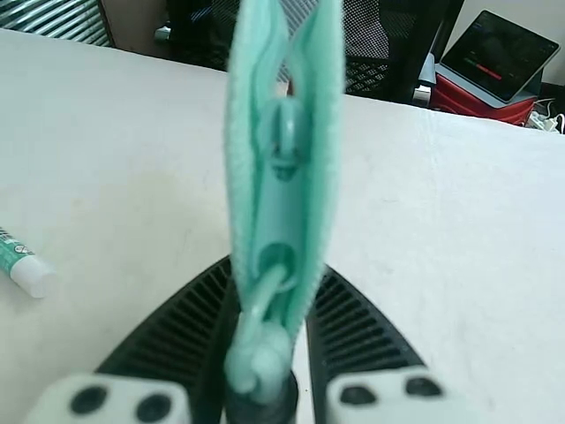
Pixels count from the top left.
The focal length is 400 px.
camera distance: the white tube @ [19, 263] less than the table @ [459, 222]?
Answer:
Yes.
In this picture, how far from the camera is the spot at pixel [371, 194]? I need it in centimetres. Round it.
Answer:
That's 36 centimetres.
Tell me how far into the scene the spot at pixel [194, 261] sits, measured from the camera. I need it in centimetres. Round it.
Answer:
The camera is 29 centimetres from the spot at pixel [194, 261].
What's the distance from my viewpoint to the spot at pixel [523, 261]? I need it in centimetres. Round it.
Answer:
It's 32 centimetres away.
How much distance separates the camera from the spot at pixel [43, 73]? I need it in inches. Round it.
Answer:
17 inches or so.
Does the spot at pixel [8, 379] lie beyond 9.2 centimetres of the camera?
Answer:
Yes.
